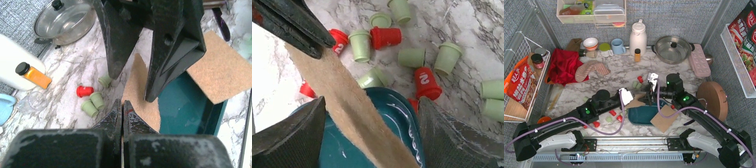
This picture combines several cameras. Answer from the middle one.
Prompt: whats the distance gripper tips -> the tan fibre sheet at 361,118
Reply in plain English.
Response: The tan fibre sheet at 361,118 is located 1.0 cm from the end effector's fingertips.

